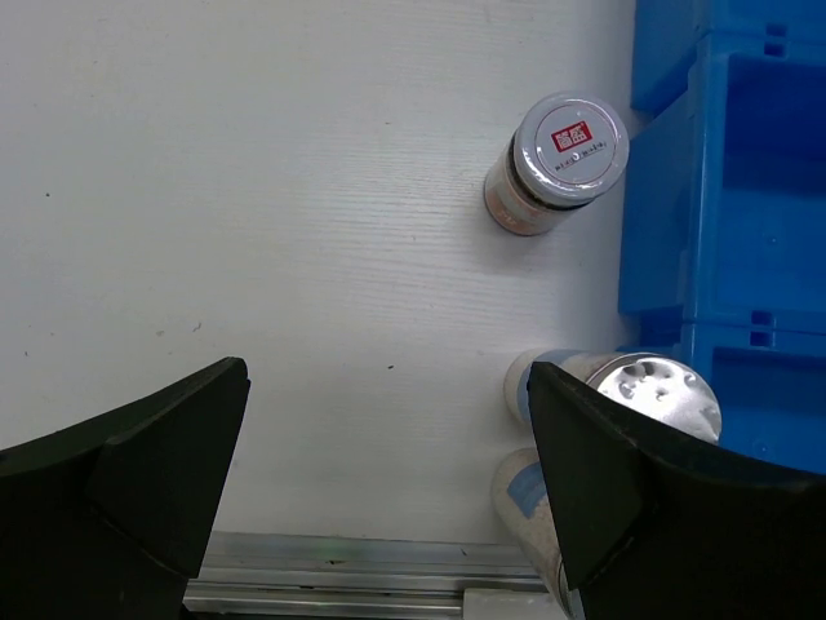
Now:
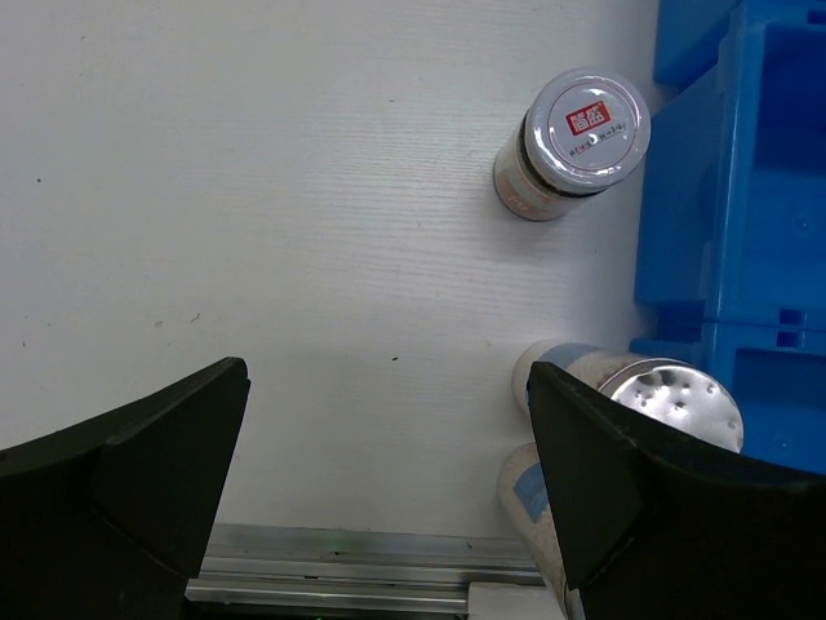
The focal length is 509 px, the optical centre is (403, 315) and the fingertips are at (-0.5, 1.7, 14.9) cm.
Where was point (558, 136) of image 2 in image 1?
[544, 153]
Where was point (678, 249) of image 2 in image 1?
[657, 260]
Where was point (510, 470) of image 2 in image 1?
[503, 475]
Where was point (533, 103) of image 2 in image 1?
[521, 123]
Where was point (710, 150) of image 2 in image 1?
[684, 168]
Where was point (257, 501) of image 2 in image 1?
[254, 511]
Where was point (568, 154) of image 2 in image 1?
[554, 169]
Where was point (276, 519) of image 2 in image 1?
[274, 527]
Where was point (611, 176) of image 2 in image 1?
[593, 189]
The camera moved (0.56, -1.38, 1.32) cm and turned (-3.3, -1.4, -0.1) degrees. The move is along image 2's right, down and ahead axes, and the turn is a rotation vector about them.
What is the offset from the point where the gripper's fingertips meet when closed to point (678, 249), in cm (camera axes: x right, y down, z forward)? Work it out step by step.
Match in image 1: (657, 260)
Lens distortion: small, but the shift is too small to rely on once the turn is undone
Estimated depth: about 28.8 cm
Right of the camera = (x - centre x) * depth / focal length = (678 - 403) * 28.8 / 509 = 15.6 cm
Down from the camera = (y - centre y) * depth / focal length = (249 - 315) * 28.8 / 509 = -3.7 cm
Offset = (right, down, depth) - fingertips = (15.6, -3.7, 28.8) - (-0.5, 1.7, 14.9) = (16.1, -5.4, 13.9) cm
Is that point where the fingertips would close? no
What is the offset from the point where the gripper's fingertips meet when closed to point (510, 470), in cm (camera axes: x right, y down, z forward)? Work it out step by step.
Match in image 1: (503, 475)
Lens distortion: small
With the camera's turn undone = (503, 475) rotated by (3.3, 1.4, 0.1) degrees = (514, 444)
Parallax in y = 444 - 470 = -26 px
Pixels from centre = 444 - 315 = 129 px
Depth = (focal length * move down - pixels from centre * move ahead) / parallax = (509 * (-1.38) - 129 * 1.32) / (-26) = (-702.42 - 170.28) / (-26) = -872.7 / (-26) = 33.6 cm
Right of the camera = (x - centre x) * depth / focal length = (510 - 403) * 33.6 / 509 = 7.1 cm
Down from the camera = (y - centre y) * depth / focal length = (470 - 315) * 33.6 / 509 = 10.2 cm
Offset = (right, down, depth) - fingertips = (7.1, 10.2, 33.6) - (-0.5, 1.7, 14.9) = (7.6, 8.5, 18.7) cm
Is that point where the fingertips would close? no
